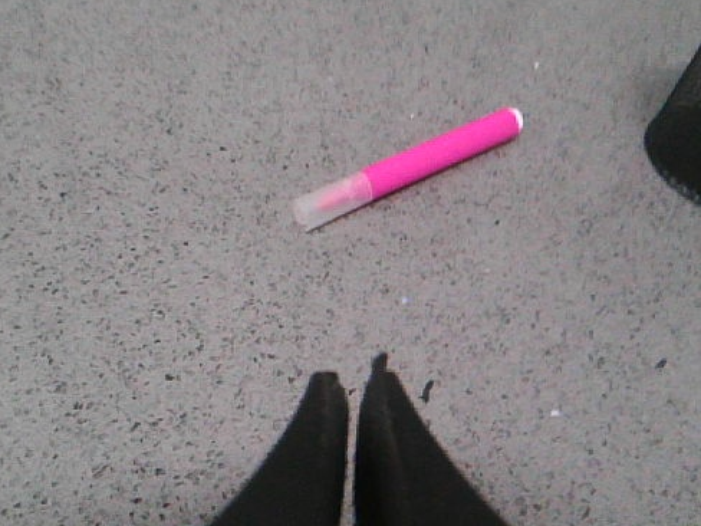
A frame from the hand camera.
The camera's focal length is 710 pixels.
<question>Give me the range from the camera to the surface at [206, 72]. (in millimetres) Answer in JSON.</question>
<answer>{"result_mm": 362}</answer>
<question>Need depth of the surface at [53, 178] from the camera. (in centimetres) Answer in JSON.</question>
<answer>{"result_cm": 31.0}</answer>
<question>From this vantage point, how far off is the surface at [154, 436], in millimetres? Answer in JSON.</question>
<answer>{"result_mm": 251}</answer>
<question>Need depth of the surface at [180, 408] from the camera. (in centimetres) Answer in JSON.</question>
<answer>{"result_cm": 25.7}</answer>
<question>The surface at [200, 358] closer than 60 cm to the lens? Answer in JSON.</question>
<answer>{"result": true}</answer>
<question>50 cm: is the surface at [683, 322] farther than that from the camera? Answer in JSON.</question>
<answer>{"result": false}</answer>
